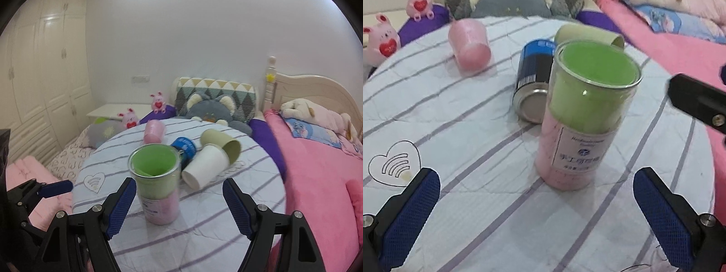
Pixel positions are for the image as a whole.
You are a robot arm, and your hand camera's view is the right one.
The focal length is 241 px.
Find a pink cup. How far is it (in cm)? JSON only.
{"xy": [468, 48], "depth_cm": 34.1}
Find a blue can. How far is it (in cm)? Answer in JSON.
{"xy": [534, 83], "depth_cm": 25.9}
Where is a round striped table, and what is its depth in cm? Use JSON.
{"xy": [470, 118], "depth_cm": 28.9}
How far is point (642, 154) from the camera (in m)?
0.265
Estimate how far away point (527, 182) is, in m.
0.230
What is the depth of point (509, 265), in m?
0.164
